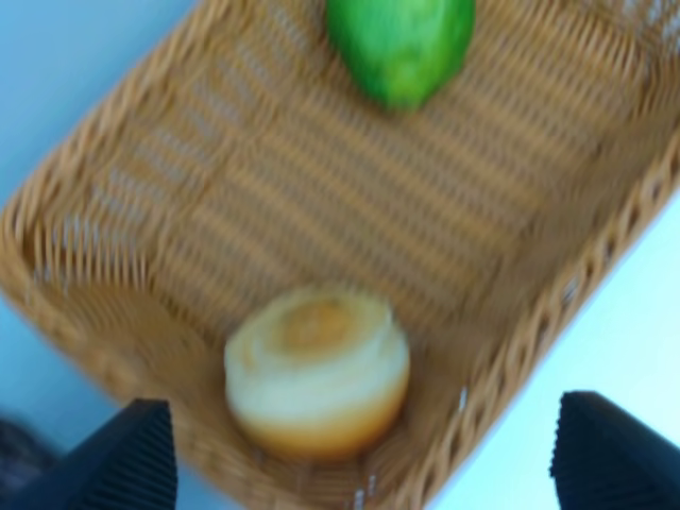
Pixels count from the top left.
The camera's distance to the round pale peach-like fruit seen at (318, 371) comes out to 22.8 cm.
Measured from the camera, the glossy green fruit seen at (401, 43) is 25.1 cm away.
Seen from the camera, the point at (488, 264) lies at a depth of 27.9 cm.
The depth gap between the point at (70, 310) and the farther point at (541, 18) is 5.6 cm.
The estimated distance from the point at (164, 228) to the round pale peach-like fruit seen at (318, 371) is 11.3 cm.
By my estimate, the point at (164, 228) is 29.7 cm from the camera.
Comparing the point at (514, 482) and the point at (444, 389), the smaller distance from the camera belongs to the point at (444, 389).
